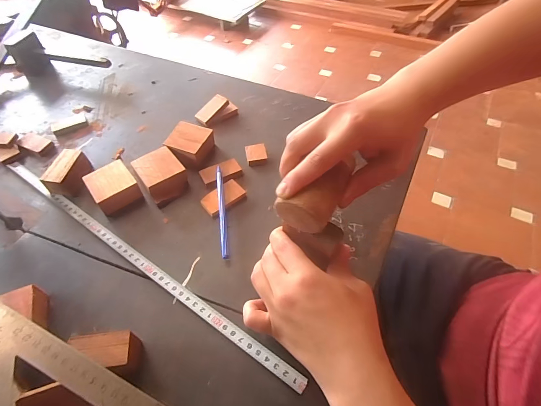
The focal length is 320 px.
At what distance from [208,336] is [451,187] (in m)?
1.614

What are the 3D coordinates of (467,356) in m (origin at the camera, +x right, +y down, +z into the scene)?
(0.215, 0.169, 0.371)

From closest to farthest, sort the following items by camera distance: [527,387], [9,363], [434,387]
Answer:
1. [9,363]
2. [527,387]
3. [434,387]

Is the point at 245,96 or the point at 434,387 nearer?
the point at 434,387

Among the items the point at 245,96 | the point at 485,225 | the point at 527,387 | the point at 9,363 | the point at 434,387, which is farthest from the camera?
the point at 485,225

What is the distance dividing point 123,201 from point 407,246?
1.509ft

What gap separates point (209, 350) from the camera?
11.65 inches

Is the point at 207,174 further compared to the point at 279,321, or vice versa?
the point at 207,174

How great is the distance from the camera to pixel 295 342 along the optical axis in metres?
0.274

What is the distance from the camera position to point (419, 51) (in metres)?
2.373

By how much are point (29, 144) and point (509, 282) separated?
71.9cm

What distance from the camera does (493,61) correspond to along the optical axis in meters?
0.307

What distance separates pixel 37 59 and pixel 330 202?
64.9cm

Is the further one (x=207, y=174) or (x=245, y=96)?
(x=245, y=96)

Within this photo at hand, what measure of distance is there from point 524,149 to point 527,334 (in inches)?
71.90

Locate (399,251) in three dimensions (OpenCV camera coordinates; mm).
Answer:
(214, 82, 556)

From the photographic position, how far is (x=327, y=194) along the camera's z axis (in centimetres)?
28.1

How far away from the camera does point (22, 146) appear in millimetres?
454

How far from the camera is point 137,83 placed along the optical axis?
575mm

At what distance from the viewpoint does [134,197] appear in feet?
1.328

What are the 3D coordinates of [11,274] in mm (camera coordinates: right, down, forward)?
(-299, 83, 337)

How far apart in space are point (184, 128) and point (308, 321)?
0.323 meters

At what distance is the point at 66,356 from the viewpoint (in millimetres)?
250
